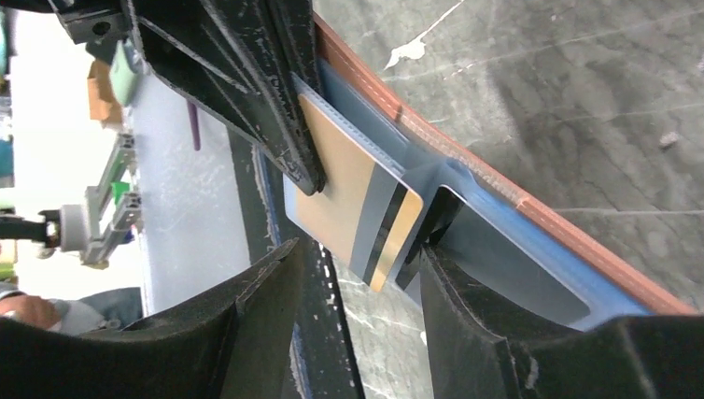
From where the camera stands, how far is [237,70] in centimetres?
13.5

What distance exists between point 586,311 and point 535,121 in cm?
11.2

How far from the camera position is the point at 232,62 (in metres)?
0.14

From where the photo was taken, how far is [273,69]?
0.12 meters

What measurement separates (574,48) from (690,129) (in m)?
0.06

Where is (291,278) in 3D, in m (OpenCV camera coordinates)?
(-0.019, 0.025, 0.129)

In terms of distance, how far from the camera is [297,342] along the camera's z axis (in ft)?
1.14

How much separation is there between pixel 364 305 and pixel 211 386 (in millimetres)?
221

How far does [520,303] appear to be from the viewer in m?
0.12

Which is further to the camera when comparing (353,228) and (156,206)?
(156,206)

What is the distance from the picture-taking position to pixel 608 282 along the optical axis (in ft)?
0.33

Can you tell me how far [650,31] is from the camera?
0.499ft

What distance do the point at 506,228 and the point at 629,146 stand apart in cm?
9.1

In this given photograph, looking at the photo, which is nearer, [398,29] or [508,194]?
[508,194]

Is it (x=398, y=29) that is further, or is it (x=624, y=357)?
(x=398, y=29)

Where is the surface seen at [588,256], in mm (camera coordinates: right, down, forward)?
(62, 15, 102)

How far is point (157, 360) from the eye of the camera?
0.05 metres

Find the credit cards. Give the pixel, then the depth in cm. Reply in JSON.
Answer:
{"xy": [344, 193], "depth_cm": 14.2}
